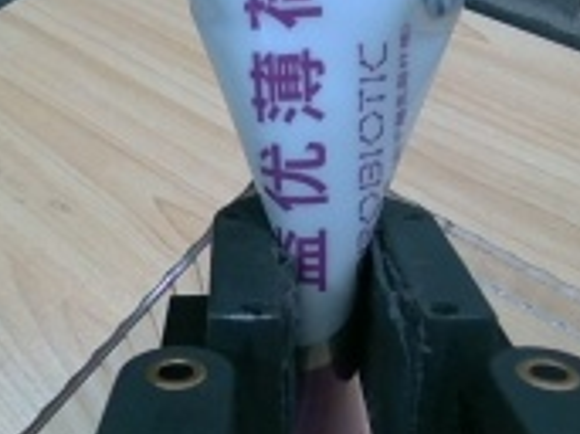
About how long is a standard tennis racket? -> About 69 cm (27 inches).
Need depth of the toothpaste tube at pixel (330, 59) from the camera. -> 7.6 centimeters from the camera.
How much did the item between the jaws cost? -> Can't tell from the photo.
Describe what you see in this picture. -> A white tube with purple Chinese characters is held between two dark gripper jaws above a light wood-grain surface.
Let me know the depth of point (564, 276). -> 26.3 centimeters, roughly.
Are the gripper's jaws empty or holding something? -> The jaws are holding something.
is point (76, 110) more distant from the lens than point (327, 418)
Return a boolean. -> True
